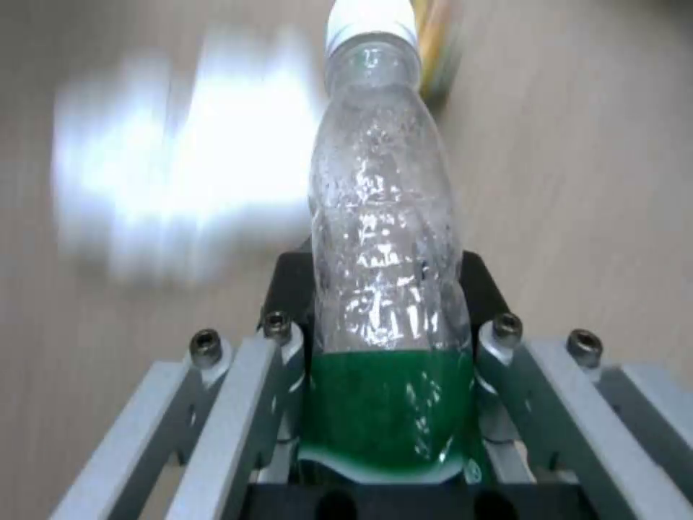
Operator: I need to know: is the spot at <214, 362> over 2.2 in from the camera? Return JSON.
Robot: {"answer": true}
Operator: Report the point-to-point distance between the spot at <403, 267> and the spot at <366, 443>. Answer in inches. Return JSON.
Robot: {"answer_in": 1.3}
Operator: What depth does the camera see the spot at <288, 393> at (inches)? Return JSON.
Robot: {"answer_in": 3.3}
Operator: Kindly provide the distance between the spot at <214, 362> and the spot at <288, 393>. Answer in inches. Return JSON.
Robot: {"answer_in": 0.7}
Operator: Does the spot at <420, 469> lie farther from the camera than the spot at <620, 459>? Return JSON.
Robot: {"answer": true}
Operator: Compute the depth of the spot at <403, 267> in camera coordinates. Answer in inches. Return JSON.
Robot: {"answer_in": 3.6}
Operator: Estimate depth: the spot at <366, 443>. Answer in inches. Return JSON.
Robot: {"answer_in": 3.3}
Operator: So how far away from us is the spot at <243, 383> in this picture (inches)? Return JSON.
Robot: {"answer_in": 2.7}
